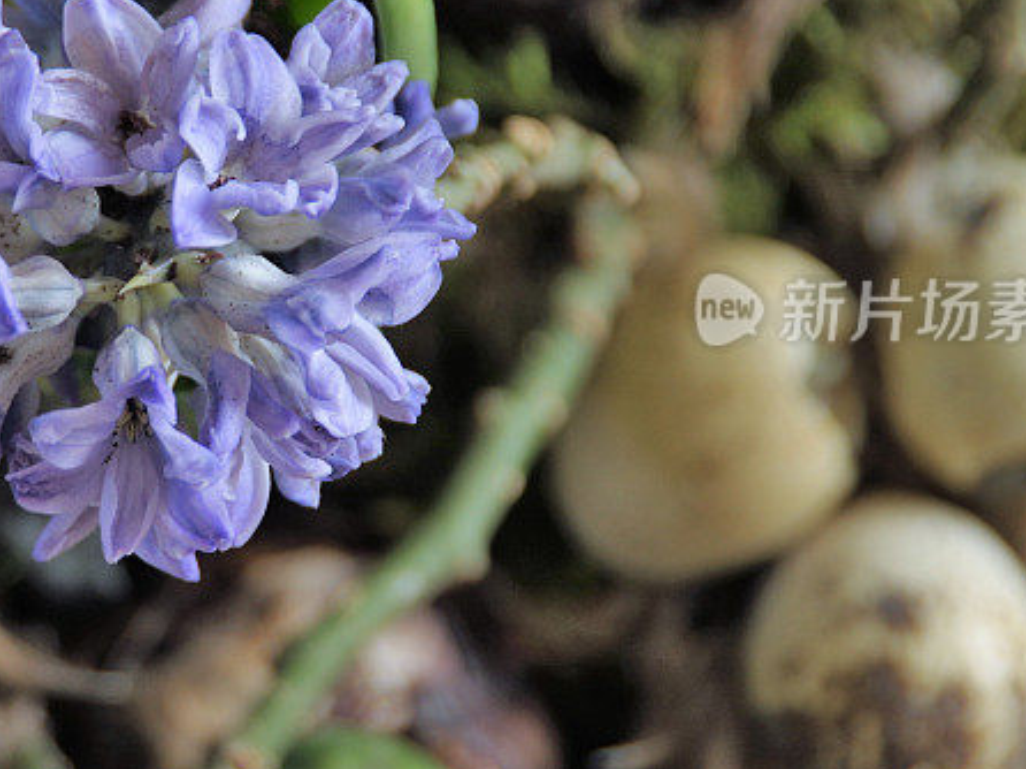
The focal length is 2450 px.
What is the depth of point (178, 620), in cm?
24.8
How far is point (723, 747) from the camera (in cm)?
26.1
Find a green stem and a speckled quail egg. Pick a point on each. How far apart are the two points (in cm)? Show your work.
Green stem: pixel (387, 588), depth: about 22.7 cm
Speckled quail egg: pixel (1024, 298), depth: about 23.7 cm
Offset in the image plane: about 6.8 cm
Depth offset = 23.7 - 22.7 = 1.0 cm
Total distance = sqrt(offset in the image plane^2 + depth offset^2) = sqrt(6.8^2 + 1.0^2) = 6.9 cm
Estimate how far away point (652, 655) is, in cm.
26.4
